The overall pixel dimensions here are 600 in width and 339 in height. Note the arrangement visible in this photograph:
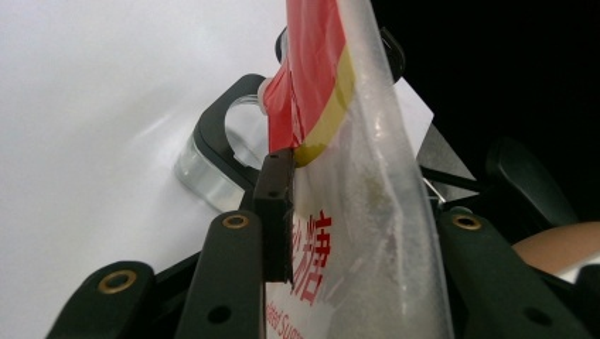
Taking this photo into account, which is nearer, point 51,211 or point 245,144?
point 51,211

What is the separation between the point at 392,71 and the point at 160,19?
8.79 inches

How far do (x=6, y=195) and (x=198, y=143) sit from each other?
0.125m

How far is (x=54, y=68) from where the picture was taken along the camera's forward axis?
0.224 m

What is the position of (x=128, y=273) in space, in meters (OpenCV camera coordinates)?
(-0.035, 0.021, 0.061)

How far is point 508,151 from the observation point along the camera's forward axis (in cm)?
37.0

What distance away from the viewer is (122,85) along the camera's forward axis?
0.246m

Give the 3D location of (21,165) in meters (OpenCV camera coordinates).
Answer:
(-0.181, -0.002, 0.198)

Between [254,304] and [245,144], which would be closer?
[254,304]

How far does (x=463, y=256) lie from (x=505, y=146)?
0.380m

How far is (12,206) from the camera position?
190 millimetres

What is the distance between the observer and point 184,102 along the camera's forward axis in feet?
0.886

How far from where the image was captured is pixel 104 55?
0.245 meters

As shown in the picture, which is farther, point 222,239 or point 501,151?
point 501,151

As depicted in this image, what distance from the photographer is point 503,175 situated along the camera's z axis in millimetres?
354

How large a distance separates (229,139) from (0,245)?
0.169m

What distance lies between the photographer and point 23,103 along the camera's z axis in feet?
0.682
